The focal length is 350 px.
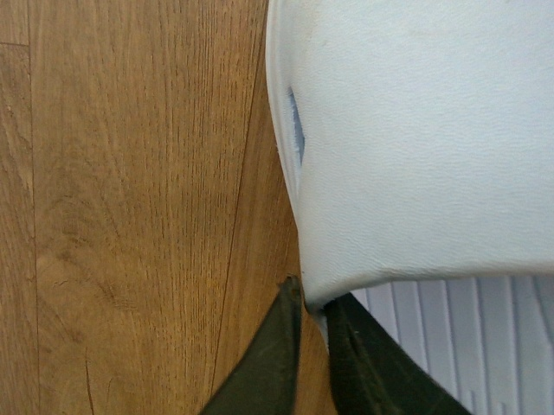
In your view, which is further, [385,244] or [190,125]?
[190,125]

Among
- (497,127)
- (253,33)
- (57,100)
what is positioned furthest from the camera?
(57,100)

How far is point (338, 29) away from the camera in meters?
0.08

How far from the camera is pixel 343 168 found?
74 millimetres

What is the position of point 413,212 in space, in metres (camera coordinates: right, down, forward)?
(0.026, 0.000, 0.064)

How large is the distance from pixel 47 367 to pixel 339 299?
19.7cm

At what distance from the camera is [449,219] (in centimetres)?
6.2

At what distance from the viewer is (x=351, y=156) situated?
7.2 centimetres

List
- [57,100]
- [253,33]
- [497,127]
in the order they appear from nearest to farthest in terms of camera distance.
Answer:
[497,127] < [253,33] < [57,100]

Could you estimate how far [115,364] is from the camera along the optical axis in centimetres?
18.0

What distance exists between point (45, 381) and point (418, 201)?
230 millimetres

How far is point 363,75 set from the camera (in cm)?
7.2

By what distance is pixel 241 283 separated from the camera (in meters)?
0.15

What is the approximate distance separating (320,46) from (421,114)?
0.109 ft

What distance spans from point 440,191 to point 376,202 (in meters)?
0.01

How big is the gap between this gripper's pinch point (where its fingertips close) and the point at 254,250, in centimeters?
4.7

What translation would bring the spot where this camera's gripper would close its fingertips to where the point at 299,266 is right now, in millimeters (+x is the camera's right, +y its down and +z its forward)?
(1, 1, 41)

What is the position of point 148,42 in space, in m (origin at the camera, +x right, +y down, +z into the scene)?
(-0.050, -0.067, 0.135)

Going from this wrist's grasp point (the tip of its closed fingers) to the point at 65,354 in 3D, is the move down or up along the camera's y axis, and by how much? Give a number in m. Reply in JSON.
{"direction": "down", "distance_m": 0.057}

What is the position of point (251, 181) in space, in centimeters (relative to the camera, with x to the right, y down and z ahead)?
(-1.0, -1.2, 13.7)

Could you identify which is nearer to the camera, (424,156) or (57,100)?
(424,156)

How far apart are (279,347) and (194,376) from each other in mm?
123

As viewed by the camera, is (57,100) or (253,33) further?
(57,100)

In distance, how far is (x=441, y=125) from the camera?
2.53 inches

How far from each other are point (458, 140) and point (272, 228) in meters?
0.09

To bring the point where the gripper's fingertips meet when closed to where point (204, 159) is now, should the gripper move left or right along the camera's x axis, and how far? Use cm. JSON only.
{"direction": "left", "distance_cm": 3.8}

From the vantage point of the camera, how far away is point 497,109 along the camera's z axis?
2.47 inches
